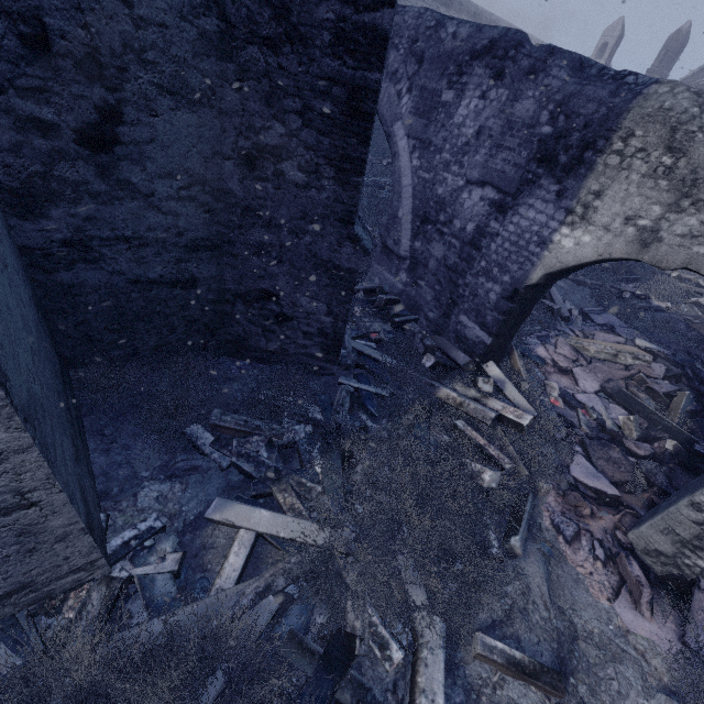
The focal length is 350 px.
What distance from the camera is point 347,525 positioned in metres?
3.59

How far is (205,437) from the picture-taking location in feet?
13.5

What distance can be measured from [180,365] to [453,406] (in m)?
3.87

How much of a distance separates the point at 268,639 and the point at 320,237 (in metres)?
3.95

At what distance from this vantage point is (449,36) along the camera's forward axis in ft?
17.2

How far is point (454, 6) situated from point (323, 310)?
29607mm

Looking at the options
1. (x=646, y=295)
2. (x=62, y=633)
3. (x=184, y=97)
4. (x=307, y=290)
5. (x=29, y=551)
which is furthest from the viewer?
(x=646, y=295)

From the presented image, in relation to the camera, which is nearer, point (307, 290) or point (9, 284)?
point (9, 284)

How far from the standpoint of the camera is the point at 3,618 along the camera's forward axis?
2555 mm

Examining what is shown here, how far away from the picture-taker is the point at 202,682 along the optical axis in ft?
8.16

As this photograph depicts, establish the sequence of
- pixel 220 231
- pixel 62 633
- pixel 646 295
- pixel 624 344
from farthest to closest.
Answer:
pixel 646 295 → pixel 624 344 → pixel 220 231 → pixel 62 633

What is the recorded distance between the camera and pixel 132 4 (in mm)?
2717

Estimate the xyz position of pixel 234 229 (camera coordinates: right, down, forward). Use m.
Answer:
(-1.39, -1.46, 4.18)

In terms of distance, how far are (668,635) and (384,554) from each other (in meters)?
3.10

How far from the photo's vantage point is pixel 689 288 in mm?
12789

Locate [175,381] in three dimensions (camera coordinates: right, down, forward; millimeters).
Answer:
(-2269, 375, 4523)

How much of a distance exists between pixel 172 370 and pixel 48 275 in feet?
5.43

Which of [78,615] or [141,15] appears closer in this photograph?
[78,615]

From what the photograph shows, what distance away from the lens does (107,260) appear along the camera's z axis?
3709 millimetres

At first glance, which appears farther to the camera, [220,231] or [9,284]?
[220,231]

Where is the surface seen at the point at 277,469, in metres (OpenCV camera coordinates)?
(-0.84, 1.33, 3.99)

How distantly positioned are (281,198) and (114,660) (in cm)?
425

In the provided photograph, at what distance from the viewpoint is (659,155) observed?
3.57m
